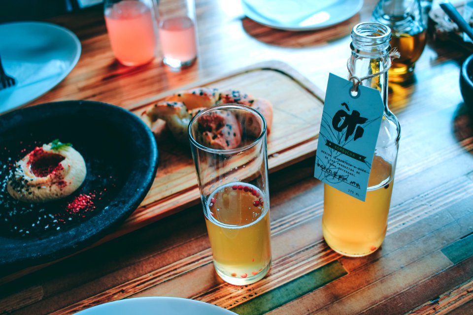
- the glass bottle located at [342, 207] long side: 19.9 centimeters
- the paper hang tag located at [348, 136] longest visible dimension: 8.6 centimeters
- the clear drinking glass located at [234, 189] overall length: 15.4 centimeters
